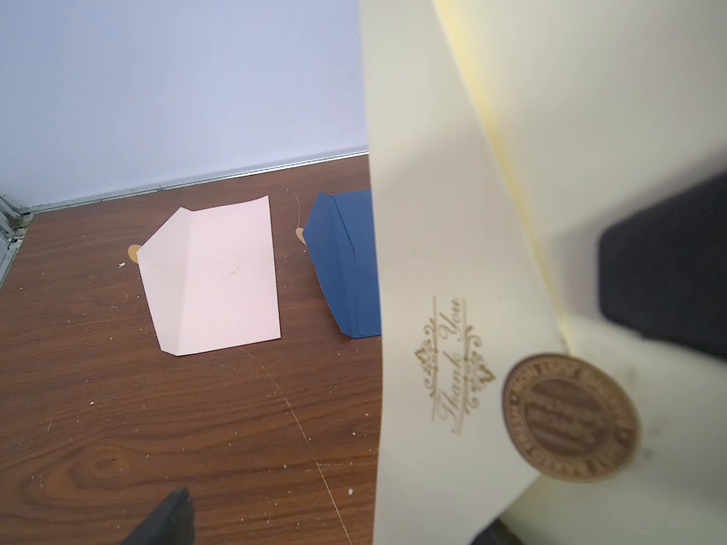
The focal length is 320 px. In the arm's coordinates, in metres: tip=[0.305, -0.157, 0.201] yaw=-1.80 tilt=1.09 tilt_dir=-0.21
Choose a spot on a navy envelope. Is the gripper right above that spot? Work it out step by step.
Navy envelope: at (340, 222)
Spot straight below the gripper: (328, 535)
Offset right in the picture ≈ 0.023 m
Offset up in the picture ≈ 0.314 m
Picture right, in the arm's axes = (cos(yaw), sin(yaw)) = (cos(-1.80), sin(-1.80)) = (-0.227, -0.974)
Picture up, in the arm's axes = (-sin(yaw), cos(yaw)) = (0.974, -0.227)
Move = offset right × picture right + offset up × picture up = 0.023 × (-0.227, -0.974) + 0.314 × (0.974, -0.227) = (0.301, -0.094) m
Target = tip + move = (0.305, -0.157) + (0.301, -0.094) = (0.606, -0.251) m
Distance to move = √(0.301² + (-0.094)²) = 0.315 m
Lined up (within 0.02 m)? 0.315 ≥ 0.02, so no
